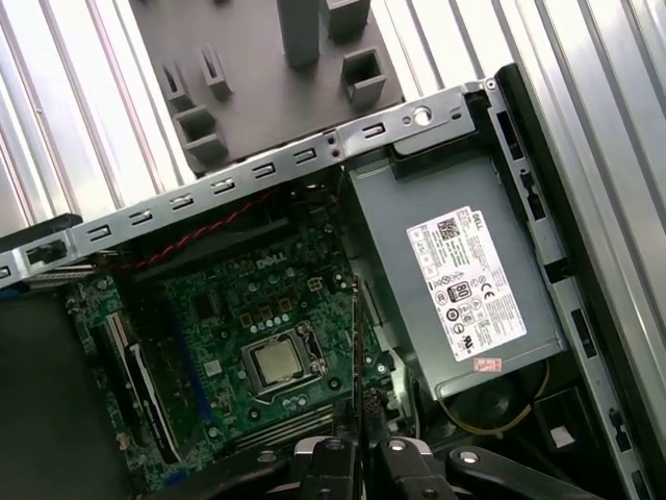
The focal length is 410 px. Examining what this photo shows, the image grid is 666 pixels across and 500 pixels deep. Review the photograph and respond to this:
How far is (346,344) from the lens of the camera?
0.363 metres

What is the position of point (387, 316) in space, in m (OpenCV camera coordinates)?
(0.043, 0.046, 0.316)

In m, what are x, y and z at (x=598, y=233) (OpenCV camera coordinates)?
(0.253, -0.021, 0.387)

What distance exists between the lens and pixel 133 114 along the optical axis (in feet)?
1.226

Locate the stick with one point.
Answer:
(356,345)

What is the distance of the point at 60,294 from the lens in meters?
0.354

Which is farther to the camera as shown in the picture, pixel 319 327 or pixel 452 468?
pixel 319 327

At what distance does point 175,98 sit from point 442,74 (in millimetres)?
243

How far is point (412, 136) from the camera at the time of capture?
0.213 meters

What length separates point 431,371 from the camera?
22.4 cm

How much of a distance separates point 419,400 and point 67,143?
39.4 cm

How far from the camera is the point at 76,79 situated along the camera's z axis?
0.372 meters

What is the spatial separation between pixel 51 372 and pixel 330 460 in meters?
0.306

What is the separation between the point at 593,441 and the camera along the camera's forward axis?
0.224 m

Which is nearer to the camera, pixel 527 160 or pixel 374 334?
pixel 527 160

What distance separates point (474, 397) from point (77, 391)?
0.341 metres

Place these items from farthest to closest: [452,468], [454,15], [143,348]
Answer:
[454,15] > [143,348] > [452,468]

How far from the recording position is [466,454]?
0.350 ft
